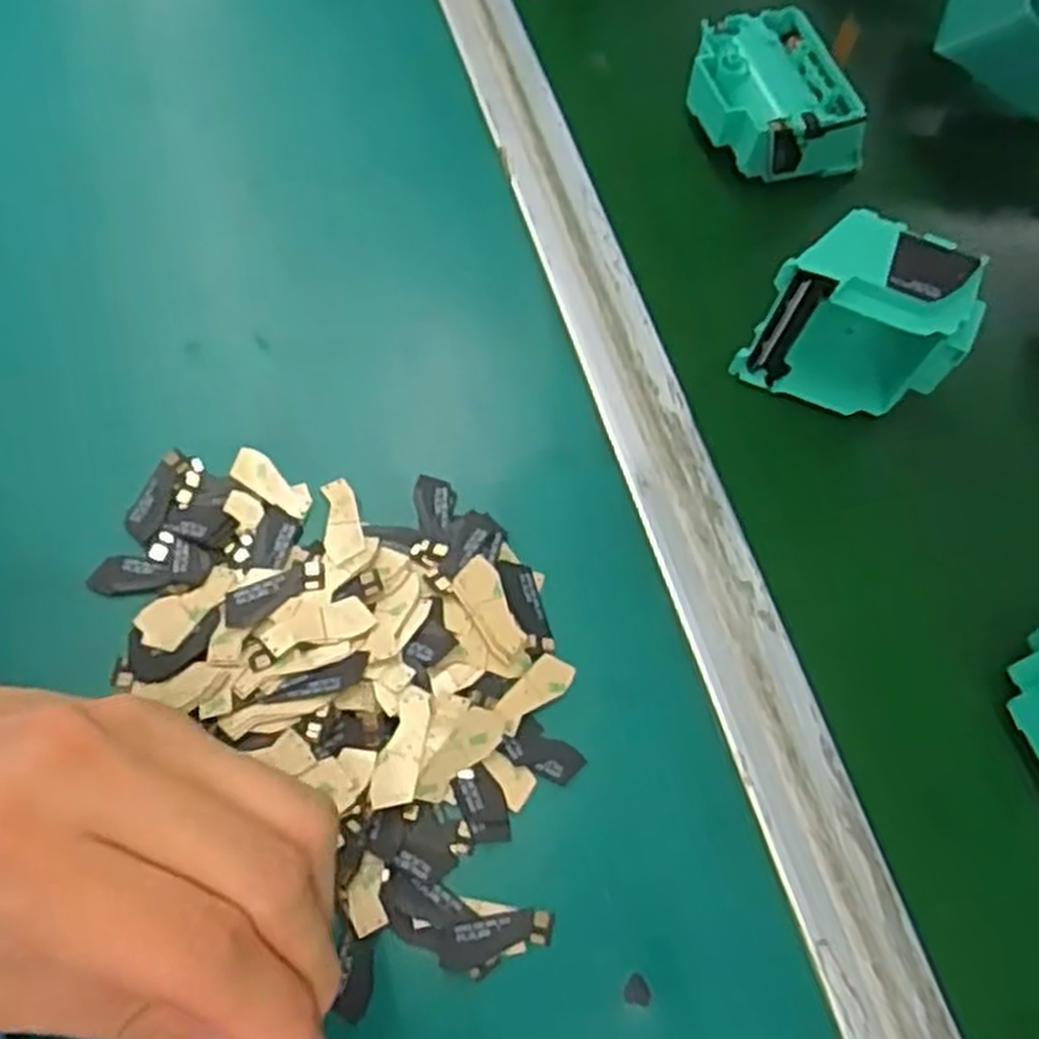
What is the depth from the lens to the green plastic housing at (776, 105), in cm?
45.4
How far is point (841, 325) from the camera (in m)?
0.360
